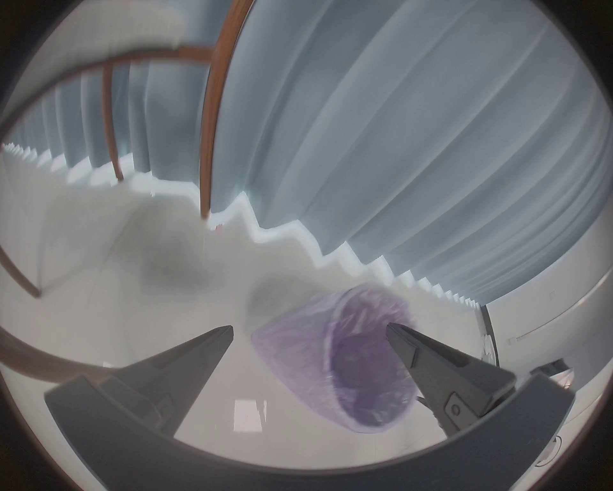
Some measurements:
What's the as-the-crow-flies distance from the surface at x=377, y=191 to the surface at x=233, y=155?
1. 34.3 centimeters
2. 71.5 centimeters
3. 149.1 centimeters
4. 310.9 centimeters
1
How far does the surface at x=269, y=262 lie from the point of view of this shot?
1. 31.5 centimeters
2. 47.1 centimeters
2
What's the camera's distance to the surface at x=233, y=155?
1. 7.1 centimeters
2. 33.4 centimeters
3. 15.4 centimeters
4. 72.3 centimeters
2
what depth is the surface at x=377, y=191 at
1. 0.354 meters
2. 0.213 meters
1
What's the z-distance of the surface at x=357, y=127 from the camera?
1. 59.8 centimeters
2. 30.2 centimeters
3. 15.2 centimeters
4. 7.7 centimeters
2
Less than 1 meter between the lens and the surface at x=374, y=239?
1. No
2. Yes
2
